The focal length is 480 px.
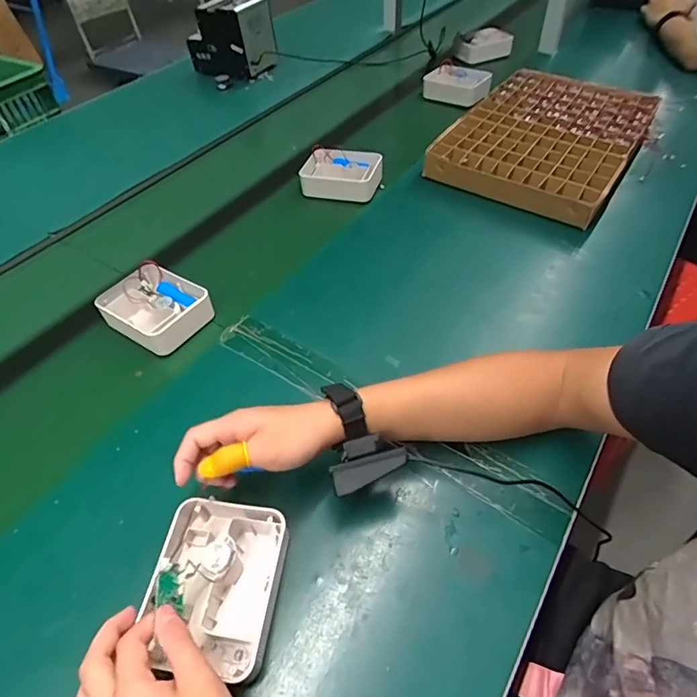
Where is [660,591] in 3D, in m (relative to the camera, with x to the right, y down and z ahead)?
(0.216, 0.169, 0.331)

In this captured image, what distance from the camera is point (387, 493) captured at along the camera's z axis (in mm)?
480

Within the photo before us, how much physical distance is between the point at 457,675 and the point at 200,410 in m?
0.349

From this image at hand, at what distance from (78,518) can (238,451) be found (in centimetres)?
20.2

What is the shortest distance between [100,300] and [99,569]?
13.49 inches

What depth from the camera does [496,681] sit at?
1.229 feet

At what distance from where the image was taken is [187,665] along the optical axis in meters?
0.326

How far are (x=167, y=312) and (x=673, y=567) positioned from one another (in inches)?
22.22

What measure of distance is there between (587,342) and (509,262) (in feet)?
0.512

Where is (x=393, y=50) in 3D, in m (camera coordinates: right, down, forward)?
(0.127, -0.836, 1.338)

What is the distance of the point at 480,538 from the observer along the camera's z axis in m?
0.447

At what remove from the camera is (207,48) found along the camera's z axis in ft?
3.669

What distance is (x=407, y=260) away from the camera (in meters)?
0.692

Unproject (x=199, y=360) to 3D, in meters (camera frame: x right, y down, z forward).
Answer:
(-0.184, 0.015, 0.588)

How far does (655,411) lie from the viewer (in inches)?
13.97

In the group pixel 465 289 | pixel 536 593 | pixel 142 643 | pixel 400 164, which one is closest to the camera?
pixel 142 643

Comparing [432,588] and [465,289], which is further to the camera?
[465,289]

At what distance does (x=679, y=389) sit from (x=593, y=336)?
297 mm

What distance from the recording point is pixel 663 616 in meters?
0.325

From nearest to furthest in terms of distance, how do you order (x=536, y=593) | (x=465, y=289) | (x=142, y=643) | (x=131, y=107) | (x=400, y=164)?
(x=142, y=643), (x=536, y=593), (x=465, y=289), (x=131, y=107), (x=400, y=164)

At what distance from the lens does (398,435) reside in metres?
0.465

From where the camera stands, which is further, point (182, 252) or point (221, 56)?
point (221, 56)

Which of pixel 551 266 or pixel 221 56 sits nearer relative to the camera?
pixel 551 266
